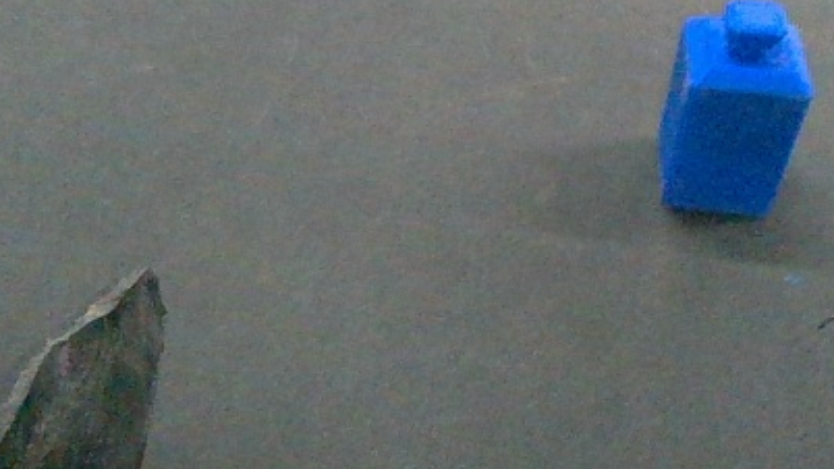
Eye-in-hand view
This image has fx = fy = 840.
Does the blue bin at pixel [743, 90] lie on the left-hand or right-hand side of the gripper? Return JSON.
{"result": "right"}

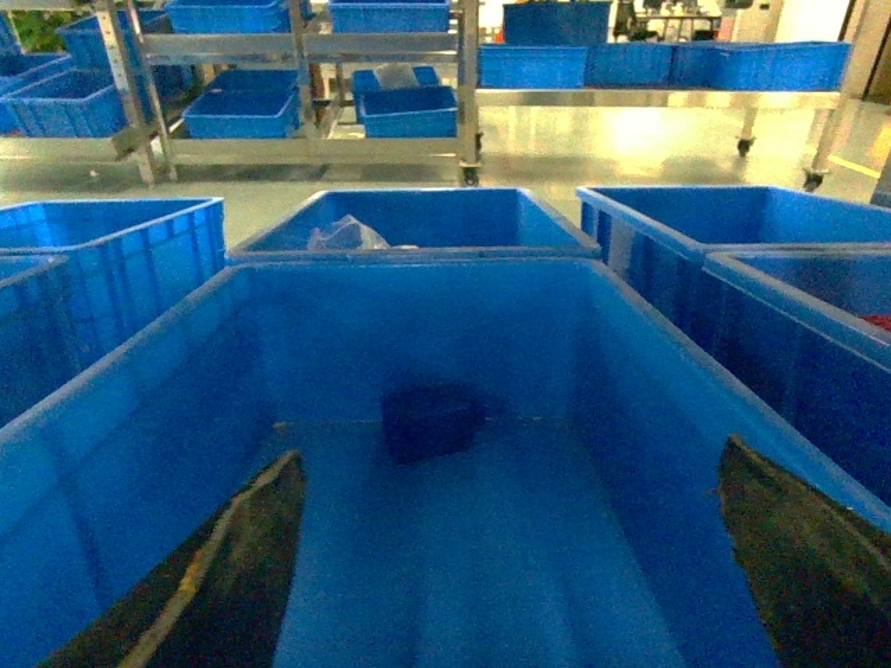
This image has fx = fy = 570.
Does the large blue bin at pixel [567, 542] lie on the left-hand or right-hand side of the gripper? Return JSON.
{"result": "right"}

